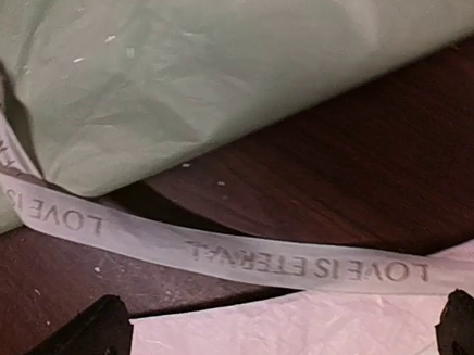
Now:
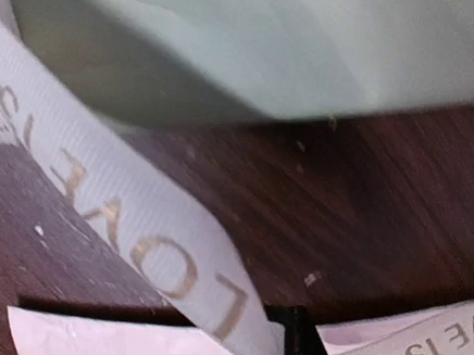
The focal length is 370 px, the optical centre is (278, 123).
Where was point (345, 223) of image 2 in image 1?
[261, 225]
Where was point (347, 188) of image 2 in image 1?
[255, 203]
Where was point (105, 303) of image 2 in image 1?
[140, 307]
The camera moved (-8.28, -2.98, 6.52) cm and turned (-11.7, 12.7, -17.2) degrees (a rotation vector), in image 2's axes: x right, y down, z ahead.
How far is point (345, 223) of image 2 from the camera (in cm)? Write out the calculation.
Same point in image 1: (261, 225)
Lens distortion: small
Without the rotation = (261, 225) rotated by (11.7, -12.7, 17.2) degrees = (161, 128)
Shift in x = 161 - 345 = -184 px
Pixels from centre = 161 - 278 = -117 px
Depth = (focal length · move right - pixels from centre · move ahead) / shift = (370 · (-8.28) - (-117) · 6.52) / (-184) = (-3063.6 - (-762.84)) / (-184) = -2300.76 / (-184) = 12.5 cm
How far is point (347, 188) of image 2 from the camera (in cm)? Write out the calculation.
Same point in image 1: (255, 203)
Lens distortion: small
Without the rotation = (255, 203) rotated by (11.7, -12.7, 17.2) degrees = (160, 106)
Shift in x = 160 - 347 = -187 px
Pixels from centre = 160 - 278 = -118 px
Depth = (focal length · move right - pixels from centre · move ahead) / shift = (370 · (-8.28) - (-118) · 6.52) / (-187) = (-3063.6 - (-769.36)) / (-187) = -2294.24 / (-187) = 12.3 cm
